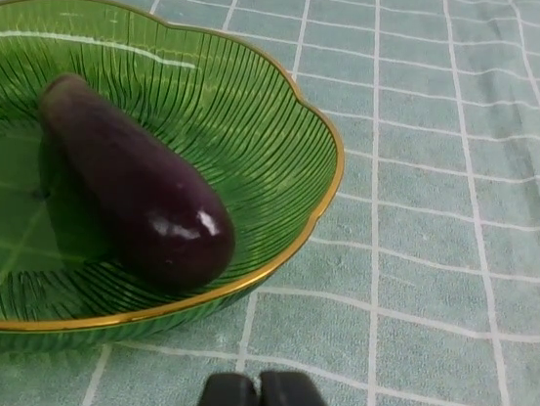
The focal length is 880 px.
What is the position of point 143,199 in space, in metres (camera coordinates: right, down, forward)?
(-0.047, -0.001, 0.329)

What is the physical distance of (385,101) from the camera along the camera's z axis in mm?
513

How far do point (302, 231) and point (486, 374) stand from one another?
0.289 feet

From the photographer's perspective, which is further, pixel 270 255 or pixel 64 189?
pixel 64 189

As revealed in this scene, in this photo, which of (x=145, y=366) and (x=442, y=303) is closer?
(x=145, y=366)

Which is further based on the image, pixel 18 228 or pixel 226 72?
pixel 226 72

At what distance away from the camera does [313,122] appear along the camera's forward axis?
0.398m

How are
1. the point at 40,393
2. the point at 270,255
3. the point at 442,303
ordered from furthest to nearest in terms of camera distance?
the point at 442,303 > the point at 270,255 > the point at 40,393

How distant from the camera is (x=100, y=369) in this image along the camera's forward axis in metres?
0.310

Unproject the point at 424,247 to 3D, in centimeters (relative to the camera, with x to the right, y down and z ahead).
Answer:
(6.9, 2.0, 39.8)

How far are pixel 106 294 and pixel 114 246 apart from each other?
19mm

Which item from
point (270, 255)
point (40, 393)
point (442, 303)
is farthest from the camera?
point (442, 303)

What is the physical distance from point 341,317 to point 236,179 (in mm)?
95

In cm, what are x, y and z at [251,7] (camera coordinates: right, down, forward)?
(-1.3, -13.2, 59.9)

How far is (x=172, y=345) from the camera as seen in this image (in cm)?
32.4

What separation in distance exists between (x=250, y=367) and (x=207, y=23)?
307mm

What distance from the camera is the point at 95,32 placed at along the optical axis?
1.498 feet

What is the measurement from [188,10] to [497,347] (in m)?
0.330

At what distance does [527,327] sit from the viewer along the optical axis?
1.188 feet

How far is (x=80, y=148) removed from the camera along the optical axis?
362mm

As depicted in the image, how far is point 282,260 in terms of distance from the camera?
30.8cm

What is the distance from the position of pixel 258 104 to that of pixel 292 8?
0.201 m

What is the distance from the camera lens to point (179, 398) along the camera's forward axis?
30.4 centimetres
